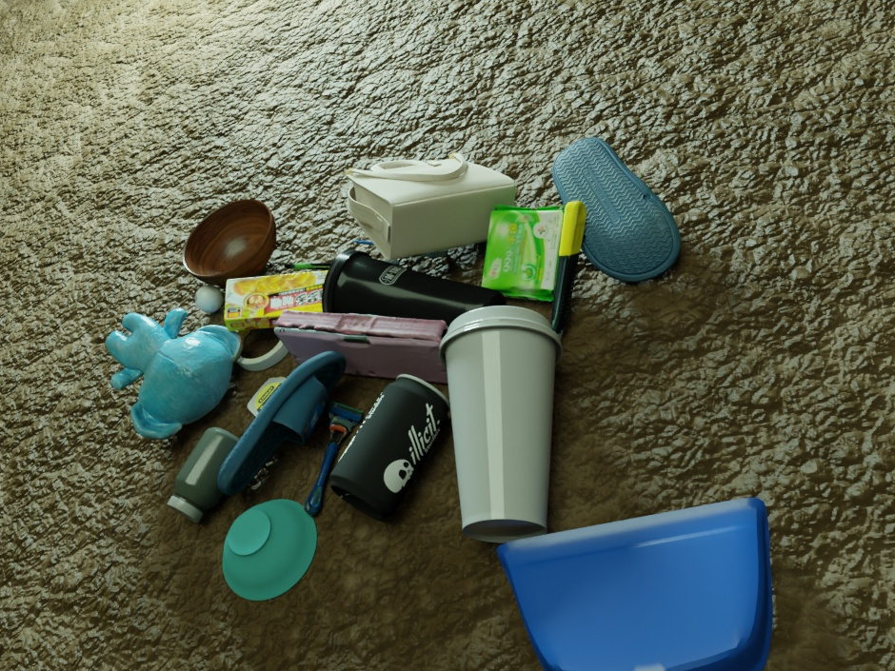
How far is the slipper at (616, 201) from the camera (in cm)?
103.5
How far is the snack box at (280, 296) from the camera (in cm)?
117.0
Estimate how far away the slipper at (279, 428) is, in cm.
103.4
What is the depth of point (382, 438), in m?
0.917
